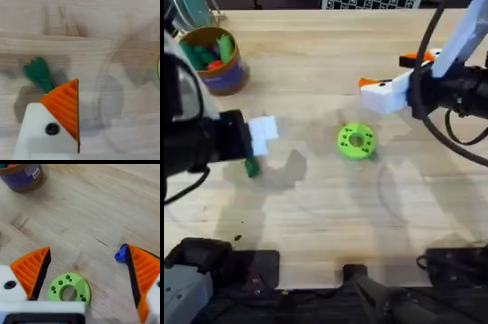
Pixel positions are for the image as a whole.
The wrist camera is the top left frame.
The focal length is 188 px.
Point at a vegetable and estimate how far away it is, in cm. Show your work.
Location: (39, 74)
Edge pixels: (33, 82), (49, 68)
Span in the image = √((49 − 33)² + (82 − 68)²) = 21 px
Actual span ≈ 3.5 cm
Distance = focal length × actual span ÷ span in the image = 188 × 3.5 ÷ 21 = 31.3 cm
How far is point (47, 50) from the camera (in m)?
0.309
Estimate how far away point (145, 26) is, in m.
0.370
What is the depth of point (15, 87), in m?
0.291
